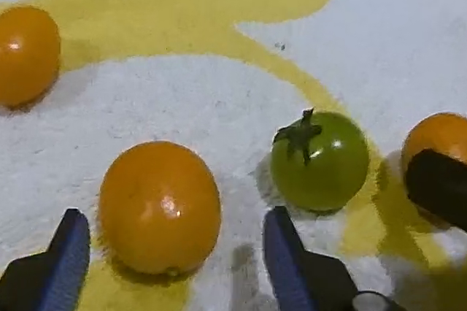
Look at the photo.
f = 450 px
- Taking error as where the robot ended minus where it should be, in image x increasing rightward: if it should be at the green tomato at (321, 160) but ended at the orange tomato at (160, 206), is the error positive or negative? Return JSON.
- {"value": "negative"}
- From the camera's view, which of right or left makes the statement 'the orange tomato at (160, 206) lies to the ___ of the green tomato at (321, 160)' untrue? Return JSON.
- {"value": "right"}
